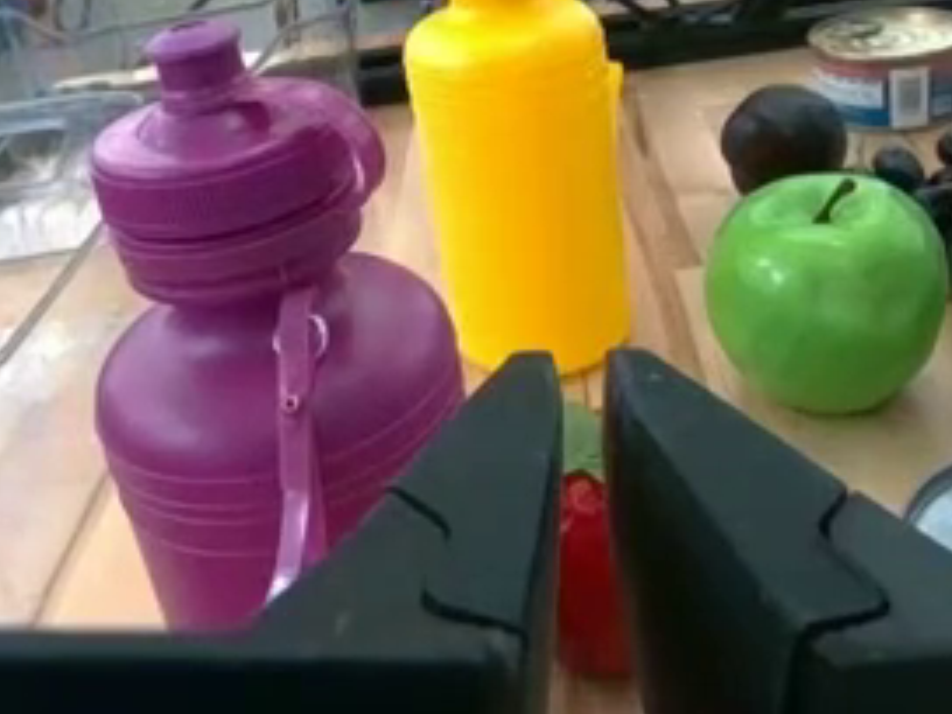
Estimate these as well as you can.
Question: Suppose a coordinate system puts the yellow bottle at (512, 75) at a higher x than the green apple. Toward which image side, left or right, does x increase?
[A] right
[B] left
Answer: B

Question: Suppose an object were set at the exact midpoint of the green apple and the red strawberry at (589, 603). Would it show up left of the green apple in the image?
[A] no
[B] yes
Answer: B

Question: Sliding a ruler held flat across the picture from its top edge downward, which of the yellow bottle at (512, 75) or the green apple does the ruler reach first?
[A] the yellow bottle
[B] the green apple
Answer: A

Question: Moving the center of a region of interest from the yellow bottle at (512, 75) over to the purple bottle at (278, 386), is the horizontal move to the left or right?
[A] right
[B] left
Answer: B

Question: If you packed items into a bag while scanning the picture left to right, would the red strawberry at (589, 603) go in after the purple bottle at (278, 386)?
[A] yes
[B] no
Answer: A

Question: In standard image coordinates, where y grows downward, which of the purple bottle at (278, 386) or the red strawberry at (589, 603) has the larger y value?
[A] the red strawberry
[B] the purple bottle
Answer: A

